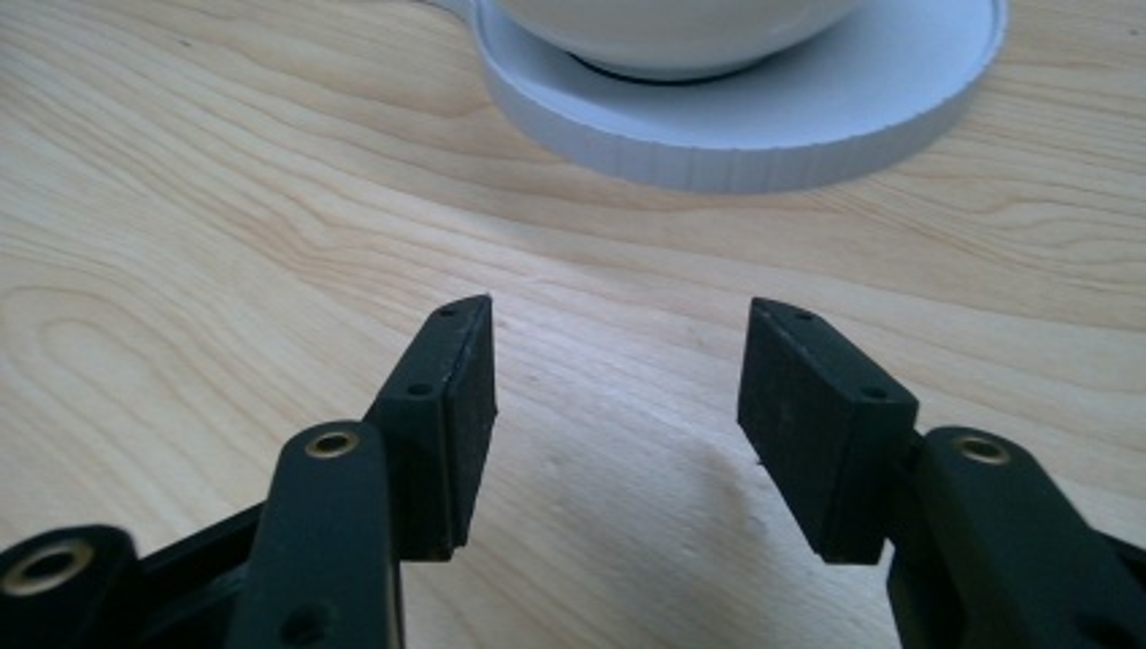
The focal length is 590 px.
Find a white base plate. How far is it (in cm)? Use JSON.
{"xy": [850, 101], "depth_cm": 15.7}
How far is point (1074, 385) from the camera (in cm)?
12.2
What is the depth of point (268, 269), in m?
0.159
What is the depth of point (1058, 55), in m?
0.183
